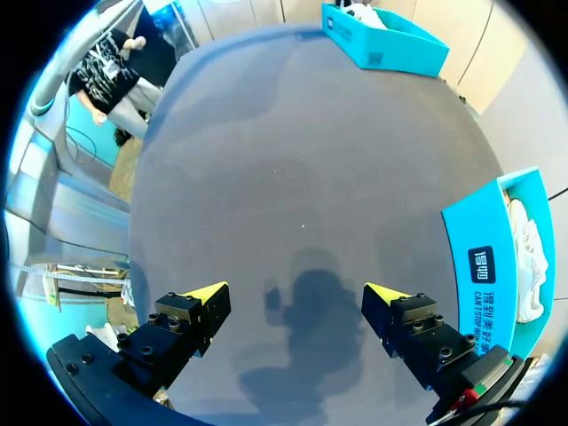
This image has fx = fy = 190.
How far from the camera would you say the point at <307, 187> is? 28.8 cm
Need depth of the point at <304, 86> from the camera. 35.0 cm
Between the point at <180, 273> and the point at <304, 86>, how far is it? 46.2 cm
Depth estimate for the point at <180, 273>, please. 27.1 cm
